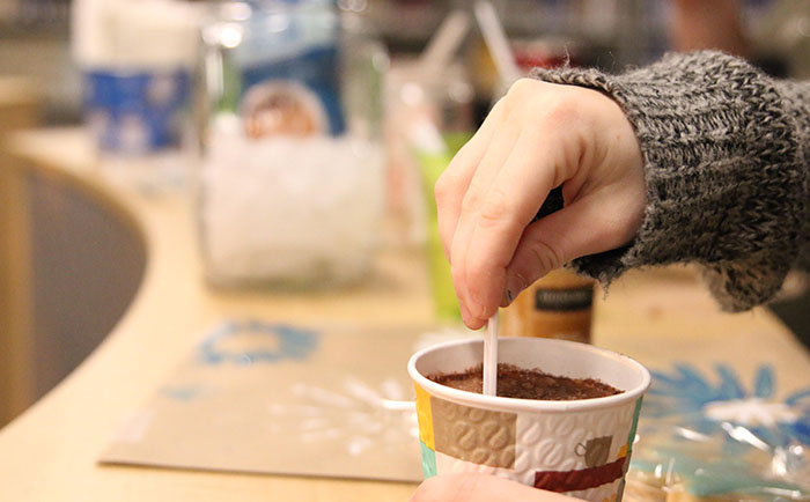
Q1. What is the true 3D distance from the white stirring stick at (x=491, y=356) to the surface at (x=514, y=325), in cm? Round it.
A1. 18

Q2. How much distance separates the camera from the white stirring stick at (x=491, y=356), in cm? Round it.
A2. 48

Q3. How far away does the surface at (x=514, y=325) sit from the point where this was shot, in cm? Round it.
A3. 66

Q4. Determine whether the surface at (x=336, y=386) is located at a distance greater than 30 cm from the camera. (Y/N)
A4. Y.

